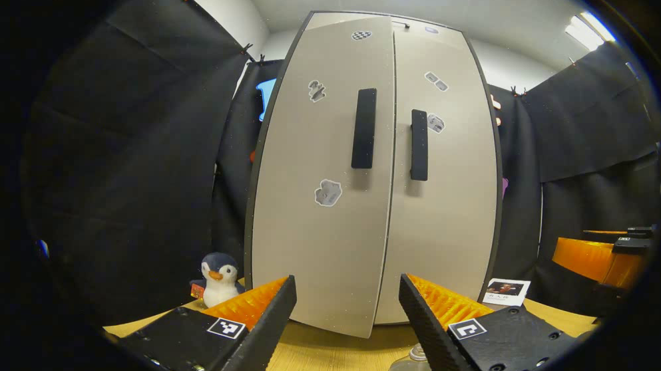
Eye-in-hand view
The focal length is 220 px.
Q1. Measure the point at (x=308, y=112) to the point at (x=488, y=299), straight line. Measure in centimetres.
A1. Straight line: 83.3 cm.

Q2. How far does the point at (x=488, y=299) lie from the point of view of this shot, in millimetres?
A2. It's 467 mm away.

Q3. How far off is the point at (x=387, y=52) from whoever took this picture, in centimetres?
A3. Looks like 37.0 cm.

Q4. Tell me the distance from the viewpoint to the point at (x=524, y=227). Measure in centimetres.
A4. Somewhere near 78.9 cm.

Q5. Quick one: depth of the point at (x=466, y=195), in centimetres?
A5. It's 36.0 cm away.

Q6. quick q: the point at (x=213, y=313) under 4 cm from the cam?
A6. No.

